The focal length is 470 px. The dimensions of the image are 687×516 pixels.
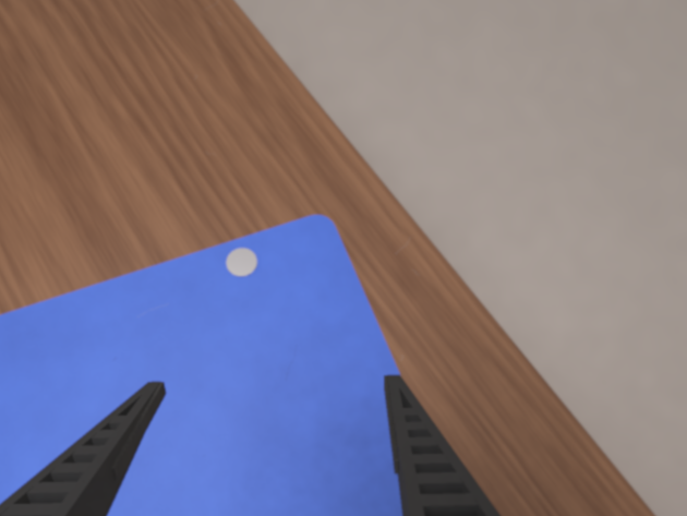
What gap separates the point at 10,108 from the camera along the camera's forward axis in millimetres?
397

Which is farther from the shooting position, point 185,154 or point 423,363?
point 185,154

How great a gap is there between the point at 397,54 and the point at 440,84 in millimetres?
155

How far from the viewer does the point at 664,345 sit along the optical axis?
1.107 meters

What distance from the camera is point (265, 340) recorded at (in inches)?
13.54

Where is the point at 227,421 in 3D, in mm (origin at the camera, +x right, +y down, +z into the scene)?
(-79, 111, 321)

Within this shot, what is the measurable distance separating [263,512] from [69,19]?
456 millimetres

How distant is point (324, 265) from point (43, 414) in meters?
0.216

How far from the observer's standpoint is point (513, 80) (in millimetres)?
1372

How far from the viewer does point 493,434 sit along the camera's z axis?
13.18 inches

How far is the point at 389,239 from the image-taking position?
0.385 m

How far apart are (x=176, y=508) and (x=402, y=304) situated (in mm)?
206

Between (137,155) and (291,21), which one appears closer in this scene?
(137,155)

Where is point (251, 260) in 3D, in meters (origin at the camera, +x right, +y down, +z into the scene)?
(-0.071, 0.002, 0.364)

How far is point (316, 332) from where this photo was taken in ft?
1.148

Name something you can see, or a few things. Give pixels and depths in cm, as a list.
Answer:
- coin [241, 262]: 36.3 cm

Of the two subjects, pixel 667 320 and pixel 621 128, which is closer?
pixel 667 320

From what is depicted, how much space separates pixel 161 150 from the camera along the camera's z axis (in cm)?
39.6
